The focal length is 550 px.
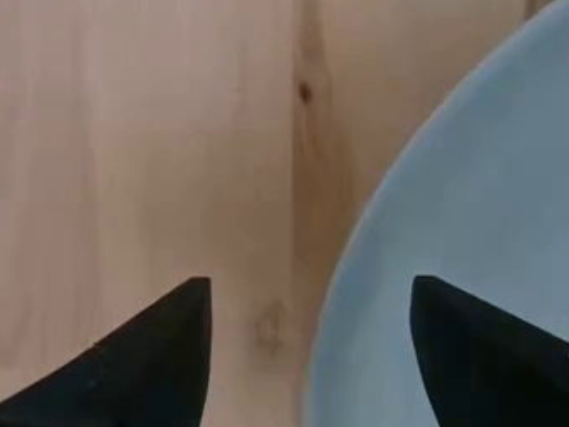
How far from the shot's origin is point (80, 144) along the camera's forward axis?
0.419 feet

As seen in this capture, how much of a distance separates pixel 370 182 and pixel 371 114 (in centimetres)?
1.6

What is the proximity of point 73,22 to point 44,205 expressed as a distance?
0.044m

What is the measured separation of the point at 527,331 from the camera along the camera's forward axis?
8.2cm

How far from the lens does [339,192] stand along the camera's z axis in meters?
0.129

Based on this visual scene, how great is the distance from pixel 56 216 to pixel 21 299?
25 mm

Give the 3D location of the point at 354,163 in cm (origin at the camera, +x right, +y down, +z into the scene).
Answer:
(1.6, -1.2, 12.7)

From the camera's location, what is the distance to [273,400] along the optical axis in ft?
0.471

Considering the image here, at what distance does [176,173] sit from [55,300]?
4.7 centimetres

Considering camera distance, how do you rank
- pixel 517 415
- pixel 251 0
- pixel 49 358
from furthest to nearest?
pixel 49 358, pixel 251 0, pixel 517 415

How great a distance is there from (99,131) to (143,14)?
0.094 feet

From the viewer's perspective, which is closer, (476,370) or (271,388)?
(476,370)

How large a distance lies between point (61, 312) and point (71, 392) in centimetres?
8.5

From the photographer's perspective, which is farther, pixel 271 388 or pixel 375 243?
pixel 271 388

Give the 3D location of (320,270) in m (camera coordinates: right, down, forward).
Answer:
(0.009, 0.014, 0.134)

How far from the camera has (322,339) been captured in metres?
0.126

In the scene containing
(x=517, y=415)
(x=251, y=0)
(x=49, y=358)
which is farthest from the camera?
(x=49, y=358)

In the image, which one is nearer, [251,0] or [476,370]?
[476,370]

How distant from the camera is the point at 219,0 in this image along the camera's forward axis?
0.391 feet

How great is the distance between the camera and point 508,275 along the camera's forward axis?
130 millimetres

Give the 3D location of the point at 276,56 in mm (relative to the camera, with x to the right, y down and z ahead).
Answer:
(-2, -35, 122)

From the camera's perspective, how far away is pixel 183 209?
0.131 meters

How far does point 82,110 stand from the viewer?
126mm
